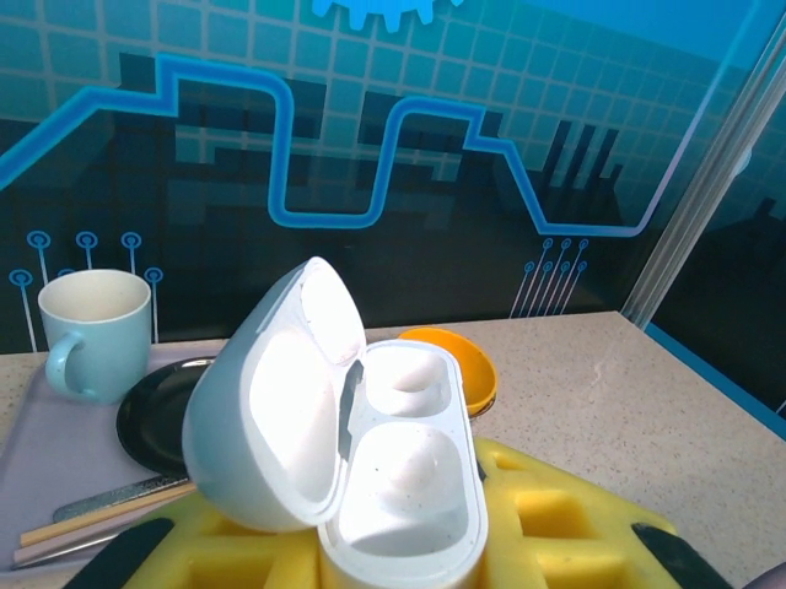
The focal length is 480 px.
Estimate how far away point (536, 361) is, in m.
0.657
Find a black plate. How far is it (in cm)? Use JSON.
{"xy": [151, 411], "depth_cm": 42.1}
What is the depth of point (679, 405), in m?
0.638
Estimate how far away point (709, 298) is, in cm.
76.6
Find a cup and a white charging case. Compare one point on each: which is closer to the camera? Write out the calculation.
Cup: at (93, 309), depth ≈ 42.6 cm
White charging case: at (321, 430), depth ≈ 6.5 cm
Compare the depths: 6.5 < 42.6
Closer: white charging case
